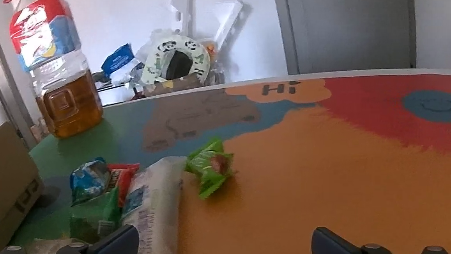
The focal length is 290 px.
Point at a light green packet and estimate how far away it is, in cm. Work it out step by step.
Position in the image: (211, 167)
Opposite edges: (196, 177), (232, 154)
Apparent span = √((232 − 196)² + (177 − 154)²) = 43 px
Actual span ≈ 3.6 cm
Distance = focal length × actual span / apparent span = 290 × 3.6 / 43 = 24.3 cm
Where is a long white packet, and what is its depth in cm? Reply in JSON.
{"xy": [157, 213], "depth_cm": 19.1}
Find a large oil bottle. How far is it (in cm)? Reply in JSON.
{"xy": [59, 73], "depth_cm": 39.8}
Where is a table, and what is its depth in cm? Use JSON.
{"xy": [332, 174], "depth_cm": 22.7}
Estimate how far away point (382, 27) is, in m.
1.46
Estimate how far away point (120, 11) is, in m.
1.78
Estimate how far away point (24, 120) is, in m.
2.35
